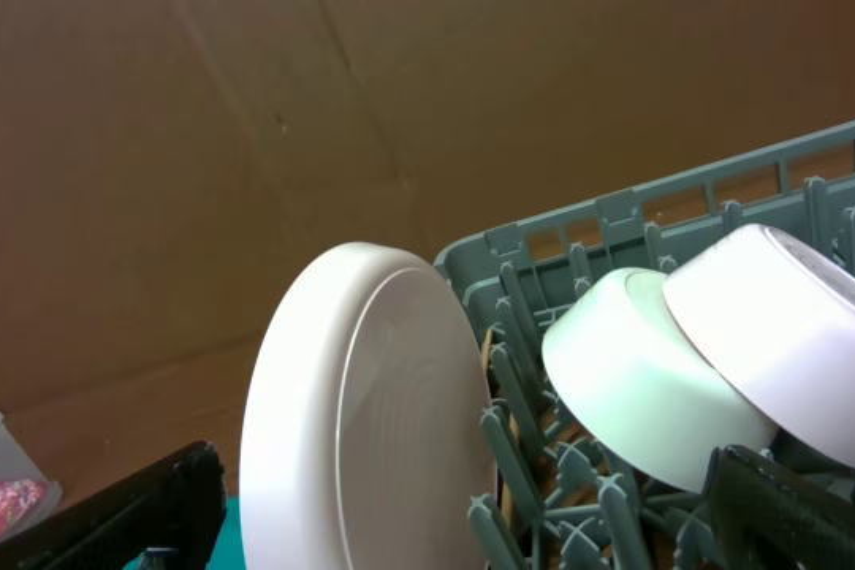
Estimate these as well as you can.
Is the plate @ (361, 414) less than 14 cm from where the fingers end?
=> yes
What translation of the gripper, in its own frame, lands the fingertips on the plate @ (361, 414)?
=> 3.4 cm to the left, 3.7 cm down and 6.2 cm forward
